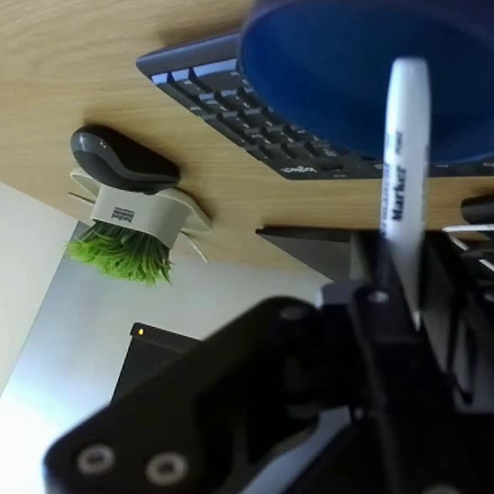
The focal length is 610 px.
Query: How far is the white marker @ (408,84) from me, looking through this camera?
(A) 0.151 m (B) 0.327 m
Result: (A) 0.151 m
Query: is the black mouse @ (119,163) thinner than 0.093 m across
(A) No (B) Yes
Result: (B) Yes
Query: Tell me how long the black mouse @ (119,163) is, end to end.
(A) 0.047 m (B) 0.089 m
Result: (B) 0.089 m
